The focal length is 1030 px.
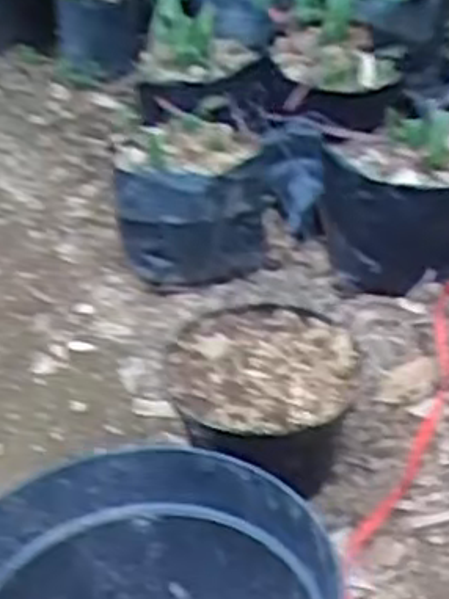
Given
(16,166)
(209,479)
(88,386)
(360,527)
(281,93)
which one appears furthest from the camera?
(16,166)

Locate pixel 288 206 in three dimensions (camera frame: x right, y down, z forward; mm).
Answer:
(66, -95, 1072)

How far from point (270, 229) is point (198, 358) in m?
0.328

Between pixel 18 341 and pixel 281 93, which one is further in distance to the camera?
pixel 281 93

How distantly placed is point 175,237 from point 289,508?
44.2 centimetres

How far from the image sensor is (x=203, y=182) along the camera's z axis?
3.163ft

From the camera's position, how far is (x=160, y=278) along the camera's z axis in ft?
3.286

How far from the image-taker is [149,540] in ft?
2.083

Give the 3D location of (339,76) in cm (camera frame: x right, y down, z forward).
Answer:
(12.6, -24.2, 114.1)

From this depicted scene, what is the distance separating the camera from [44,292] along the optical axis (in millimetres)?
1022

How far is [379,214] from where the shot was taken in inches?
37.30

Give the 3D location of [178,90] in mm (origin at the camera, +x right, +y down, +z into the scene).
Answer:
(-48, -218, 1107)

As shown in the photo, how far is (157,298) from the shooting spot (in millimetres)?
1005

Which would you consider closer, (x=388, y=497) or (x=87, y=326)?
(x=388, y=497)

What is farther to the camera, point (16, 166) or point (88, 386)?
point (16, 166)

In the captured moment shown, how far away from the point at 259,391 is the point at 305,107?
45.8cm

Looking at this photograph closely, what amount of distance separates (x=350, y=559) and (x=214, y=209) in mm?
374

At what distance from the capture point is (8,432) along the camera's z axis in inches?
33.71

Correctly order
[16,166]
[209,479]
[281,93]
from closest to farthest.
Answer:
[209,479] < [281,93] < [16,166]

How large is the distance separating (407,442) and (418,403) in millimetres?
51

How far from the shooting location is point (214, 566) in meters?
0.634

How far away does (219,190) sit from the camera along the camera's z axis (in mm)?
972

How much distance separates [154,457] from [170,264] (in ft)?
1.305
